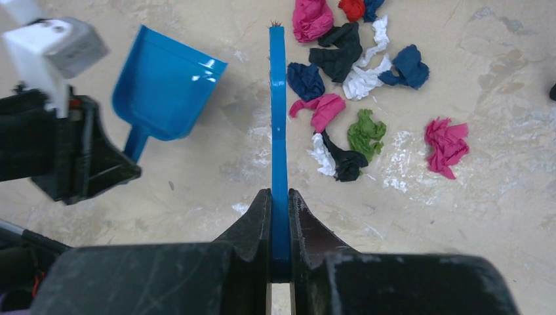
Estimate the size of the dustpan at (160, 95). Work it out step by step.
Physical span ~ 14.6 cm
Opposite edges: (132, 159), (184, 44)
Apparent span = sqrt((184 - 132)**2 + (159 - 44)**2) = 126 px
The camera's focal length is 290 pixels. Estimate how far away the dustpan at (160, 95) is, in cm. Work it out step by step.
Depth = focal length * physical span / apparent span = 290 * 14.6 / 126 = 33.6 cm
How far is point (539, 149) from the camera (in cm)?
32.1
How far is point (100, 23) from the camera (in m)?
0.447
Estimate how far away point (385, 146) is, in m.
0.355
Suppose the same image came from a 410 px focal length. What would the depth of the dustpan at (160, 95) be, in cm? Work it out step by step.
Depth = focal length * physical span / apparent span = 410 * 14.6 / 126 = 47.5 cm
